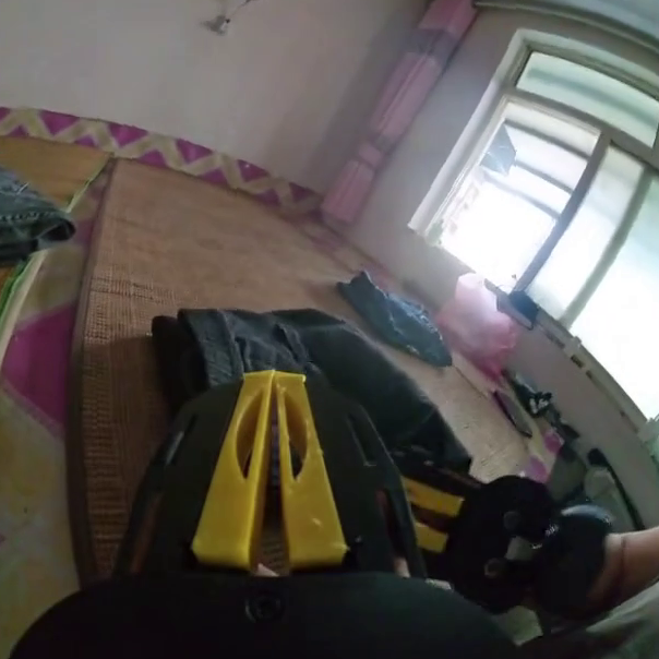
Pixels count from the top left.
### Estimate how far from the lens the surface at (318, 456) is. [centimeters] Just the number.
8.1

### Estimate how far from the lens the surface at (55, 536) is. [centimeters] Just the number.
12.7

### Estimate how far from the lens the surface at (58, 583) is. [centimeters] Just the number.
10.3

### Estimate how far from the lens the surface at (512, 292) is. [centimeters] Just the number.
145.6

